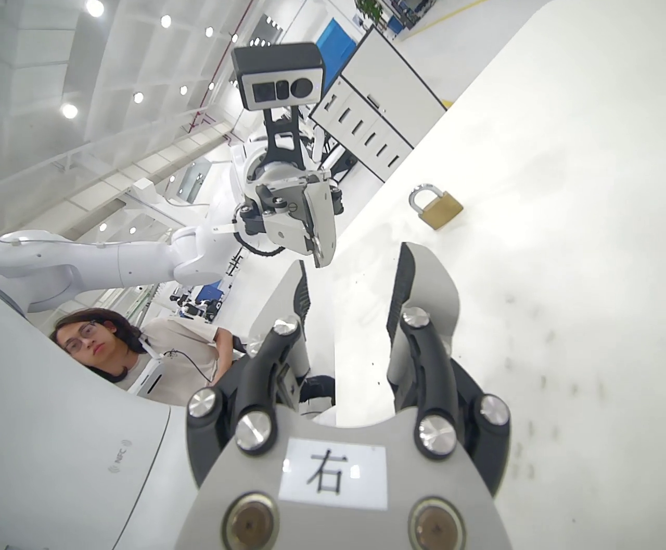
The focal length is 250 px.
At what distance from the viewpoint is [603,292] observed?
14.8 centimetres

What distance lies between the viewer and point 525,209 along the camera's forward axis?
223 mm

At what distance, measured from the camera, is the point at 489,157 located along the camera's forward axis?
29.7 centimetres

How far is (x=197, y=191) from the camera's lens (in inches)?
205.85

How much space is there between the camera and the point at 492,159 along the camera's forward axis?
29.0 centimetres

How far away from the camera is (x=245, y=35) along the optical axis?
187.92 inches

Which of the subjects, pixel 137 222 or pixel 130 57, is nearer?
pixel 130 57

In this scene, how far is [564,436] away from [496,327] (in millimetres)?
80

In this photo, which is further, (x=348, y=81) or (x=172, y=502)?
(x=348, y=81)

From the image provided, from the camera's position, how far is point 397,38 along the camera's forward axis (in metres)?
4.465

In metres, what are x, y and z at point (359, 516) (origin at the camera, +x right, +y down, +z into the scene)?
(0.004, 0.049, 0.044)

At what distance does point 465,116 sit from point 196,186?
5922 mm

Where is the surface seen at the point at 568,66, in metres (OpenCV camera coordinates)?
(0.255, -0.213, 0.254)

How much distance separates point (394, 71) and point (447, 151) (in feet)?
5.764

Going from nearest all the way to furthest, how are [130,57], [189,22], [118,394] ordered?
1. [118,394]
2. [130,57]
3. [189,22]

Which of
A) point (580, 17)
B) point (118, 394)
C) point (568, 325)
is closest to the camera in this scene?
point (568, 325)

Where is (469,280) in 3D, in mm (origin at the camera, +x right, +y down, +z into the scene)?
(127, 20, 239)

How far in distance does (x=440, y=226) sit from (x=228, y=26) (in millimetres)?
6561

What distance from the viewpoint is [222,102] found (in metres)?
5.289

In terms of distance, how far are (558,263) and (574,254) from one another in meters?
0.012

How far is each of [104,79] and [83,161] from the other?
123.9 centimetres

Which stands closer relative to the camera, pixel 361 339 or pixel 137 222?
pixel 361 339

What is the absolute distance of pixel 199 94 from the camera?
5039 millimetres
